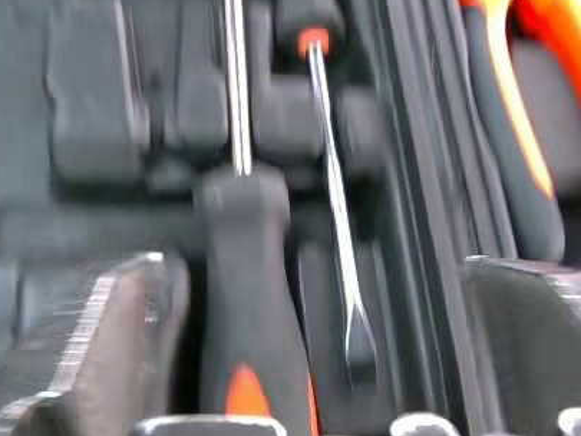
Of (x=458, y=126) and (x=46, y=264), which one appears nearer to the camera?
(x=46, y=264)

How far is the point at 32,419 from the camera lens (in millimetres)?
62

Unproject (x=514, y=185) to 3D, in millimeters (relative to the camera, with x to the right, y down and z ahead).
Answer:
(55, -8, 143)

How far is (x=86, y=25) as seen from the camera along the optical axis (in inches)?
5.51

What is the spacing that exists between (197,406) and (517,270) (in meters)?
0.068

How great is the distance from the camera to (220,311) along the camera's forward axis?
0.119m

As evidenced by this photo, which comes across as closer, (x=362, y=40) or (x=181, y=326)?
(x=181, y=326)

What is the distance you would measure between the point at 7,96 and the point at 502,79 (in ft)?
0.423

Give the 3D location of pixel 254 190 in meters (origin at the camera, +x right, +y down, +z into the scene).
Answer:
(-0.008, -0.006, 0.129)

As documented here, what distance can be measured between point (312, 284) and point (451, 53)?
0.238ft

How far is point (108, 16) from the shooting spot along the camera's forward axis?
5.60 inches

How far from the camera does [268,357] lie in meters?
0.115

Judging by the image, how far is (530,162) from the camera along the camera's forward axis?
0.474ft

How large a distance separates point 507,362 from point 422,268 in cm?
4.4

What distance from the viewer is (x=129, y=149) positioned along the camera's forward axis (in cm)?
13.1

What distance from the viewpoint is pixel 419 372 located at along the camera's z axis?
12.6 cm

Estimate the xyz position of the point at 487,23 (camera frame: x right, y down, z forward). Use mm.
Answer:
(54, -54, 162)

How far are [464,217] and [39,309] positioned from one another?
0.318ft

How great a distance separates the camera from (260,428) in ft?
0.196

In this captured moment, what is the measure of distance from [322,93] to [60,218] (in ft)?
0.237
